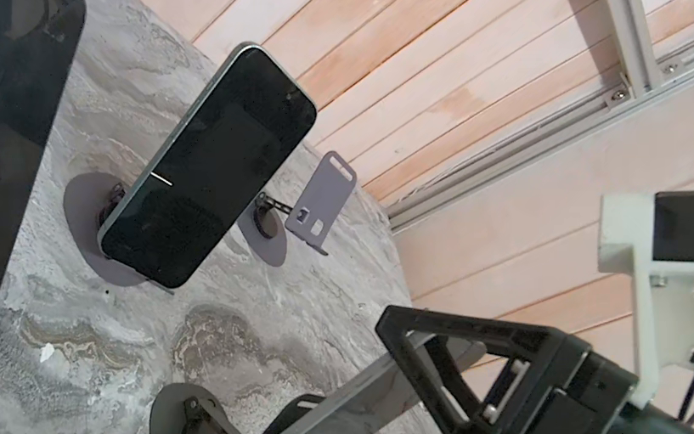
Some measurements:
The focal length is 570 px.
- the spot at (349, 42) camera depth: 68.4 cm
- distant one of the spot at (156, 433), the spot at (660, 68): The spot at (660, 68)
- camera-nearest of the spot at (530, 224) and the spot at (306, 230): The spot at (306, 230)
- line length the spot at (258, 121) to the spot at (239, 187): 3.9 cm
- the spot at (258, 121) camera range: 32.9 cm
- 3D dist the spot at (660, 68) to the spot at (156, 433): 76.0 cm
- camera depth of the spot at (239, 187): 34.1 cm
